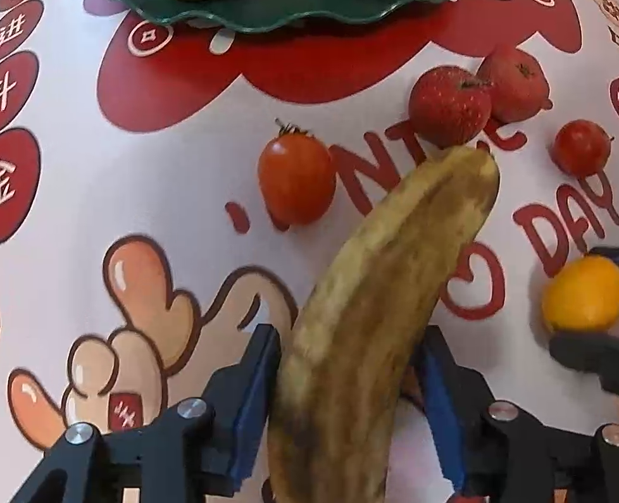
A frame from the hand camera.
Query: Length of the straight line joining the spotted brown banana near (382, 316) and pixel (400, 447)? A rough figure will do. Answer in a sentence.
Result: The spotted brown banana near (382, 316) and pixel (400, 447) are 6 cm apart.
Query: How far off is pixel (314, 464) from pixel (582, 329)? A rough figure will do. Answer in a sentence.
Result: distance from pixel (582, 329) to pixel (314, 464) is roughly 10 cm
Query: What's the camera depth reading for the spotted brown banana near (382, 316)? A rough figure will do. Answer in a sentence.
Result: The distance from the camera to the spotted brown banana near (382, 316) is 10 cm.
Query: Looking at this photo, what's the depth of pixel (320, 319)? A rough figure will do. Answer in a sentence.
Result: The picture puts pixel (320, 319) at a depth of 10 cm.
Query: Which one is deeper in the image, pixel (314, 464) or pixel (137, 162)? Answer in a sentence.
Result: Looking at pixel (137, 162) and pixel (314, 464), the one further back is pixel (137, 162).
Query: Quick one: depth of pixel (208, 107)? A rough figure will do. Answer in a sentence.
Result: The picture puts pixel (208, 107) at a depth of 15 cm.
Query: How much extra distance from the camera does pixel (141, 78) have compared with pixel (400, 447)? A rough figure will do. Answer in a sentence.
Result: The extra depth of pixel (141, 78) over pixel (400, 447) is 4 cm.
